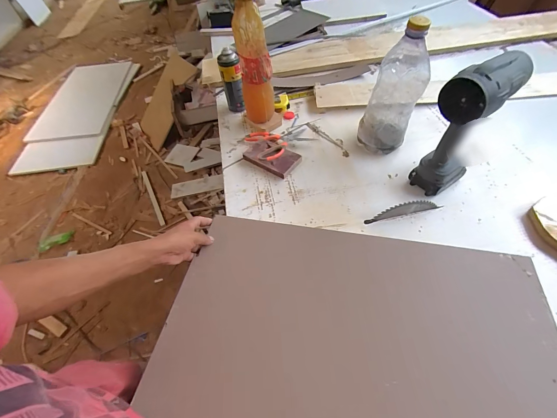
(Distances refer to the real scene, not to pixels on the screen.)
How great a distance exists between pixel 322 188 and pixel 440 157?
0.252m

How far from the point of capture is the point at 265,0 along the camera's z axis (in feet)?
4.600

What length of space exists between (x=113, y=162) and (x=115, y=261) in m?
1.857

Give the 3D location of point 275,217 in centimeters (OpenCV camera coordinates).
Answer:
(-0.7, 1.8, 63.0)

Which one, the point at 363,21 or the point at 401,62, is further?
the point at 363,21

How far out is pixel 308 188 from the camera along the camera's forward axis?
0.667m

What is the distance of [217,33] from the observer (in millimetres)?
1234

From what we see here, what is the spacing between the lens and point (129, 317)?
4.263 ft

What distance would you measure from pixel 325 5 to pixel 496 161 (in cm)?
117.6

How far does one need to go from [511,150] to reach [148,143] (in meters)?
1.991

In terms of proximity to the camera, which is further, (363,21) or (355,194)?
(363,21)

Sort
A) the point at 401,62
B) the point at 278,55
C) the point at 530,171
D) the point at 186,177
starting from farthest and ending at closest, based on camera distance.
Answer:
1. the point at 186,177
2. the point at 278,55
3. the point at 530,171
4. the point at 401,62

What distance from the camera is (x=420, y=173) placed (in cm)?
62.2

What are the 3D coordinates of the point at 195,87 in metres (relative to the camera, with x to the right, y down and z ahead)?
(-0.477, -0.702, 1.613)

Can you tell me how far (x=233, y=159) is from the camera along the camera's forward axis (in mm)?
755

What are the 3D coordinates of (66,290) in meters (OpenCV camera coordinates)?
(-0.283, 0.108, 0.373)

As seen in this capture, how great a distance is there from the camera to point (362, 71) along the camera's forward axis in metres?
0.969

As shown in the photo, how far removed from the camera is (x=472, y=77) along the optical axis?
444 millimetres

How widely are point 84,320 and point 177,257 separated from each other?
3.776 ft

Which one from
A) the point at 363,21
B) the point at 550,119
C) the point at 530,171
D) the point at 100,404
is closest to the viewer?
the point at 100,404

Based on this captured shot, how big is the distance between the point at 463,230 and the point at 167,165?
5.804ft

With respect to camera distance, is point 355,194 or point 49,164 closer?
point 355,194

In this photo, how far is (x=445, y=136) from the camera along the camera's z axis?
1.801ft
